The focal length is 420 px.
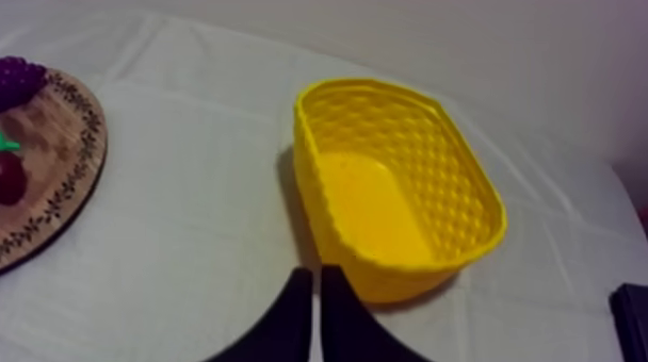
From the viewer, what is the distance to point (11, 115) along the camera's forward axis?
0.39m

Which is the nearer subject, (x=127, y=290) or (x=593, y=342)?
(x=127, y=290)

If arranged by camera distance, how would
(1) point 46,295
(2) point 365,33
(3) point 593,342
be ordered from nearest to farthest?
(1) point 46,295 → (3) point 593,342 → (2) point 365,33

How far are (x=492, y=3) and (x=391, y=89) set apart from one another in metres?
0.27

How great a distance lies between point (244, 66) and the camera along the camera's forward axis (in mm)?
550

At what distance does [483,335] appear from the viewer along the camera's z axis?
385 millimetres

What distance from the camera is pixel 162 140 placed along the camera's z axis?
42.9 centimetres

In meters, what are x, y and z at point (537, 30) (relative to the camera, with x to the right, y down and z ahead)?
(0.339, -0.242, 0.566)

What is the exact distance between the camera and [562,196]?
0.58m

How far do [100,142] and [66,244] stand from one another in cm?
11.9

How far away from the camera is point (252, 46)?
0.59 metres

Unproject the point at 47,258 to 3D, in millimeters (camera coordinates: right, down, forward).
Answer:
(-248, 68, 307)

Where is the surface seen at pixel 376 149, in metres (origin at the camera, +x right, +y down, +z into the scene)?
(0.062, -0.037, 0.486)

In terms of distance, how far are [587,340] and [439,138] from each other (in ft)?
1.05

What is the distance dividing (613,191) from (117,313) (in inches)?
31.85

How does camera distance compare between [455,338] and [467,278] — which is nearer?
[455,338]

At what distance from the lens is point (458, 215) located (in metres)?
0.41

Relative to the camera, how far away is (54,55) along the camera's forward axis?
18.28 inches

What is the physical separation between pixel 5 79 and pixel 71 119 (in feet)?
0.35

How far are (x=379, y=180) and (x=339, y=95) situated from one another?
0.381 ft

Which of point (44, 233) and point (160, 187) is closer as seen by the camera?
point (44, 233)

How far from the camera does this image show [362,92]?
0.43m

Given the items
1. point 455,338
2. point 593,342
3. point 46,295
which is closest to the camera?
point 46,295
